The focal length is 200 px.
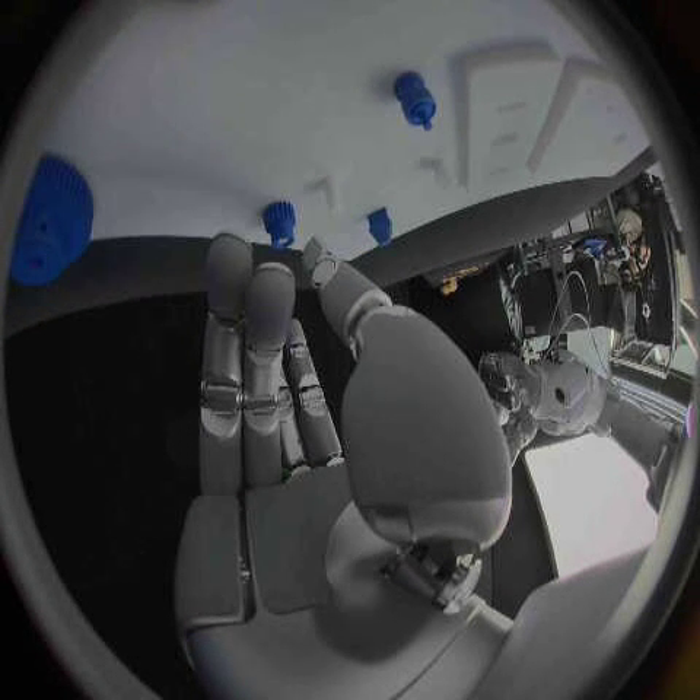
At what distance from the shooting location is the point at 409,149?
3.49 inches

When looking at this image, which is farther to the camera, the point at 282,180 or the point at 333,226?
the point at 333,226

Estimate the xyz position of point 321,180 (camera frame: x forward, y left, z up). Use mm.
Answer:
(101, 14, 82)

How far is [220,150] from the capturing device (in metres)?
0.058

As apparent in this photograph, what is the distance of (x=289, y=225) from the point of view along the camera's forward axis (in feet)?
0.376

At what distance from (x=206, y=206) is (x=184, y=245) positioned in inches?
2.01

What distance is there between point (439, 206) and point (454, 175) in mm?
52

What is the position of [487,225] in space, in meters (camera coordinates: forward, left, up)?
(0.252, -0.240, 0.167)

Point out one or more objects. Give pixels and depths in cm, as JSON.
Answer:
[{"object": "small blue peg", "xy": [279, 220], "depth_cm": 11.0}]

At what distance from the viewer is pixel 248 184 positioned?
84 millimetres

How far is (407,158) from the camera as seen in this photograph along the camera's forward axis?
3.78 inches

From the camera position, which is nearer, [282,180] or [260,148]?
[260,148]

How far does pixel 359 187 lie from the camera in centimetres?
11.8

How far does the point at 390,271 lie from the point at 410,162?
0.361m

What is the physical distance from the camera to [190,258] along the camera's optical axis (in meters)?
0.130

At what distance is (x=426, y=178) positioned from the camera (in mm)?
119

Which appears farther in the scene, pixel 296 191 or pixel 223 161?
pixel 296 191

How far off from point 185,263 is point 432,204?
0.762 feet
